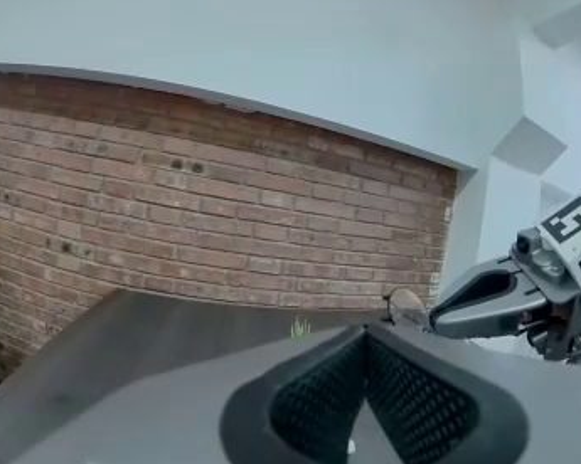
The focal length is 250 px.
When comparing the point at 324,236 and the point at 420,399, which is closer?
the point at 420,399

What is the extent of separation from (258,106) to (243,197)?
315 millimetres

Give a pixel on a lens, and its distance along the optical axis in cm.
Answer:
[406, 308], 21.5 cm

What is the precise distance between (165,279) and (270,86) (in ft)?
2.451

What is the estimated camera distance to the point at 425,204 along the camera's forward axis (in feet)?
3.268

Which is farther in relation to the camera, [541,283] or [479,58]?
[479,58]

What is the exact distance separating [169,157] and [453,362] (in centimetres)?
97.6

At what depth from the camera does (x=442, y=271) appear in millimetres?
1051

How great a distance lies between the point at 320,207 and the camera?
94.5 centimetres

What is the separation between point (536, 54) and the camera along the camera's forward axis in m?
0.602

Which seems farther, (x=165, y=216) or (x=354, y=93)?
(x=165, y=216)

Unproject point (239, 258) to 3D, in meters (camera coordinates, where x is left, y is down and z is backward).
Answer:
(0.181, 0.094, -0.934)

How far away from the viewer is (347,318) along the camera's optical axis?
0.914m

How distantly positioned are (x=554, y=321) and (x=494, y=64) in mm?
1210

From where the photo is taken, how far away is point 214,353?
62.3cm

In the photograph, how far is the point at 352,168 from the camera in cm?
93.9

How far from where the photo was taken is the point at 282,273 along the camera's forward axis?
37.75 inches

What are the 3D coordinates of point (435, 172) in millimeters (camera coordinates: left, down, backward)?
(-638, -262, -981)
